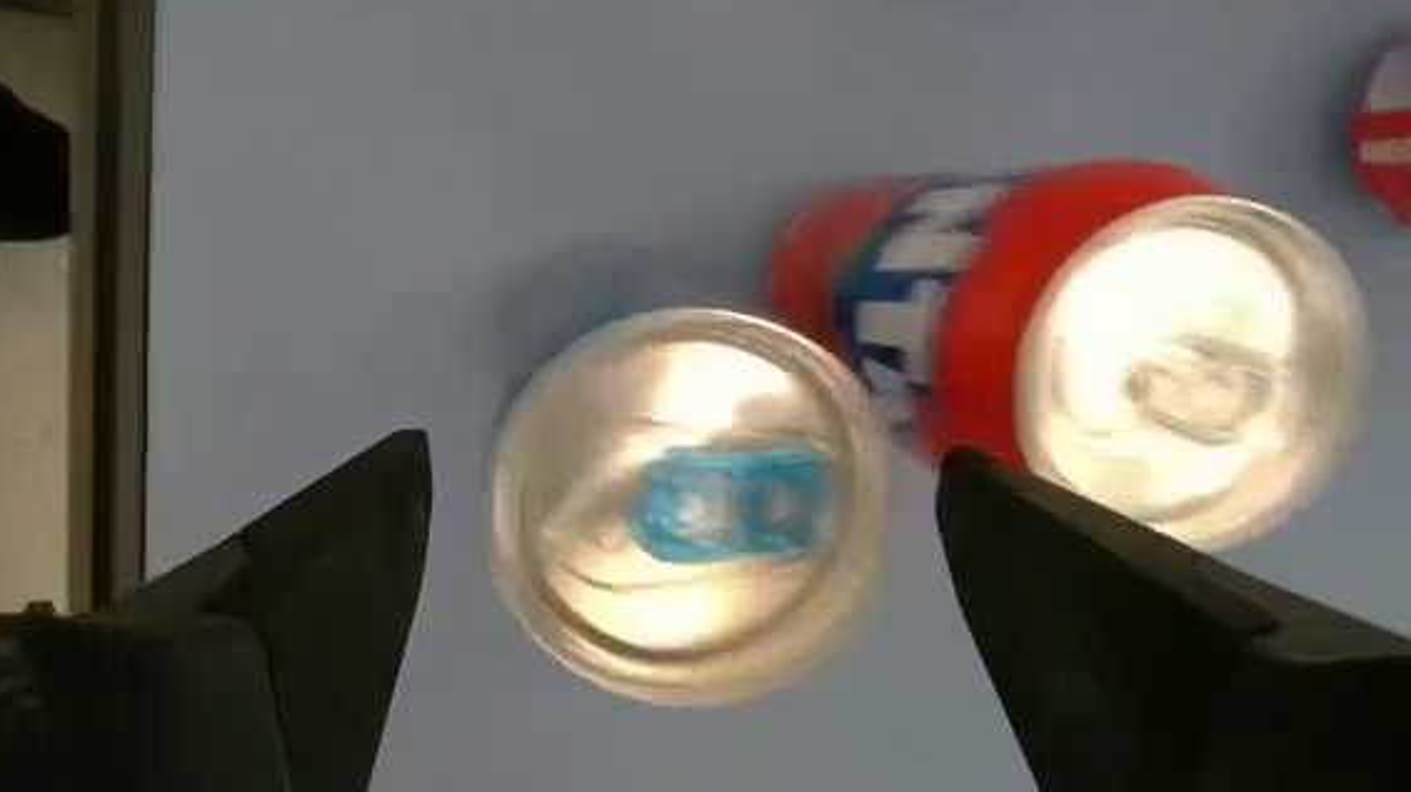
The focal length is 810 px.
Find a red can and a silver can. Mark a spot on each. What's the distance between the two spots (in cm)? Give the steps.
Red can: pixel (1092, 321), depth: about 11.4 cm
Silver can: pixel (1192, 356), depth: about 11.7 cm
Difference in the image plane: about 1.7 cm
Depth difference = 11.7 - 11.4 = 0.3 cm
Distance = sqrt(difference in the image plane^2 + depth difference^2) = sqrt(1.7^2 + 0.3^2) = 1.7 cm
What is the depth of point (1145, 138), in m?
0.23
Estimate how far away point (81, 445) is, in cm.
19.9
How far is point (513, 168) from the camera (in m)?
0.21
